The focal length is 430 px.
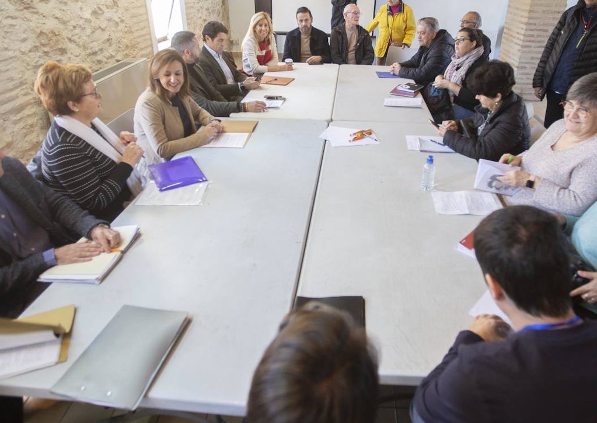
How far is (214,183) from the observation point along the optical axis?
7.35 feet

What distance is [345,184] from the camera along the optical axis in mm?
2228

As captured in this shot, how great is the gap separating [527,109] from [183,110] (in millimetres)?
2264

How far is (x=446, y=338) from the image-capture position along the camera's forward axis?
1333 mm

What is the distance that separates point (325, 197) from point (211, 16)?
591cm

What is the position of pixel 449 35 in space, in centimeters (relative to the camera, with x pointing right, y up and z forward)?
(149, 175, 427)

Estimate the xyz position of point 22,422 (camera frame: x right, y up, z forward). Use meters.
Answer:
(-1.01, -0.77, 1.55)

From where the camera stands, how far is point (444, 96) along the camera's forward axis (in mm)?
3905

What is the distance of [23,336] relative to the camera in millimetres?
1215

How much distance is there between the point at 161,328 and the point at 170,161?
131 cm

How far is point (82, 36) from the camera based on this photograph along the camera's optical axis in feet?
11.6

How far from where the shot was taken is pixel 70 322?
1347 mm

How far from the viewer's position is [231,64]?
4263 millimetres

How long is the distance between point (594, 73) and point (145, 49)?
432 centimetres

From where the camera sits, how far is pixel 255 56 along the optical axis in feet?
14.6

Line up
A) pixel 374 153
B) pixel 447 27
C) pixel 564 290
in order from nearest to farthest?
pixel 564 290
pixel 374 153
pixel 447 27

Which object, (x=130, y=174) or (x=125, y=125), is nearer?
(x=130, y=174)

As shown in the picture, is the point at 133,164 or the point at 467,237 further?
the point at 133,164

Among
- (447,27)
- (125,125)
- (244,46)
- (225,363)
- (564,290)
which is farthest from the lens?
(447,27)

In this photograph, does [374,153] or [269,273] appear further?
[374,153]

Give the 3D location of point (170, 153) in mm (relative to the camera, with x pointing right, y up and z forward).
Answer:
(-794, 357, 2615)

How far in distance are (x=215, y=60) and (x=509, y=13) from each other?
15.4ft

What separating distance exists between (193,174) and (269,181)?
1.35 ft
